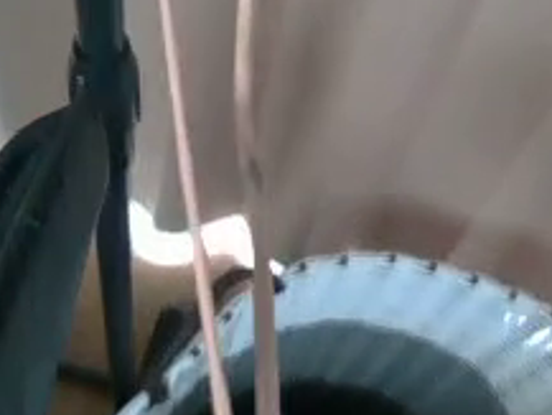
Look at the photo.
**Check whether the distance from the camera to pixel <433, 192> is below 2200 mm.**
Yes

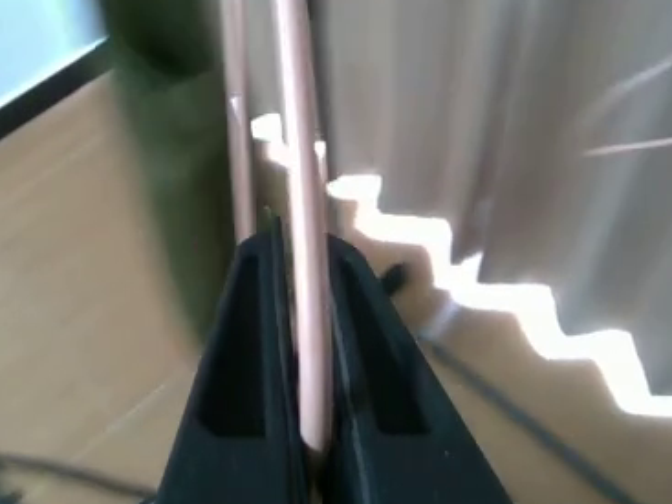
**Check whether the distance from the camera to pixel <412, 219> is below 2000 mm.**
Yes

